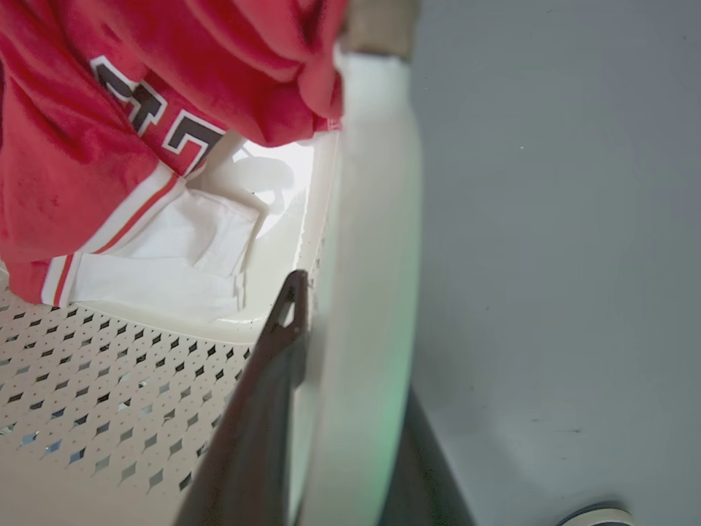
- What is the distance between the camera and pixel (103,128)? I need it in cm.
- ~17.9 cm
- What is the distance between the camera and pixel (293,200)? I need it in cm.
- ~23.5 cm
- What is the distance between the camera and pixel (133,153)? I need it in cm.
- ~19.0 cm
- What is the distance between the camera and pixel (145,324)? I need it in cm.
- ~26.0 cm
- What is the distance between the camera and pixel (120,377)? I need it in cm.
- ~22.7 cm
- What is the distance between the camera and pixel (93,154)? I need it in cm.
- ~18.2 cm
